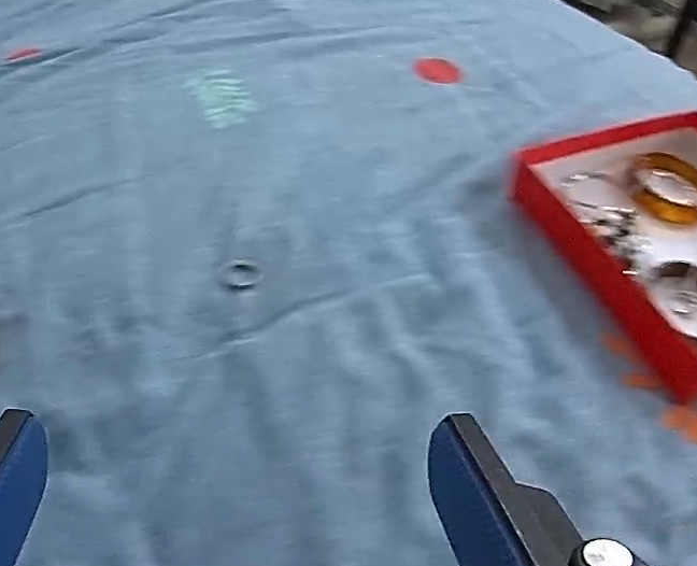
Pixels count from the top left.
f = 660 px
the spot at pixel (402, 421) z distance from camera - 32.0 centimeters
the spot at pixel (673, 248) z distance from camera - 42.9 centimeters
the spot at pixel (256, 228) z distance from camera - 41.3 centimeters
the spot at pixel (406, 172) z distance from camera - 46.6 centimeters
the spot at pixel (311, 62) z distance from camera - 58.4 centimeters
the spot at pixel (498, 423) z distance from camera - 32.1 centimeters
real distance the spot at pixel (256, 228) to the spot at pixel (406, 172) - 12.1 centimeters
